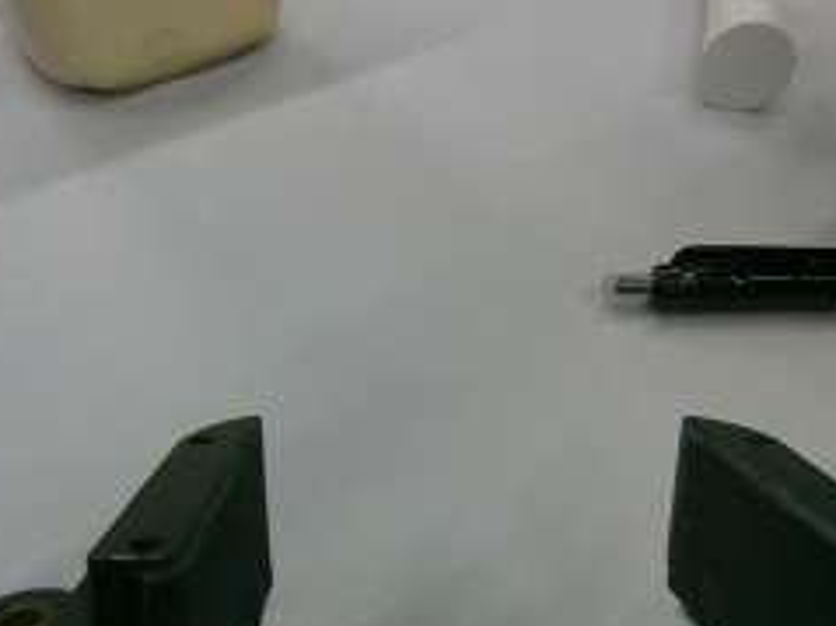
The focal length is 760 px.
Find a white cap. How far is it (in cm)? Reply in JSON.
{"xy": [746, 64], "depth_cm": 22.4}
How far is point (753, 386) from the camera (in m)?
0.17
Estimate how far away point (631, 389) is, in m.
0.17
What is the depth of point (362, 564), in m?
0.14
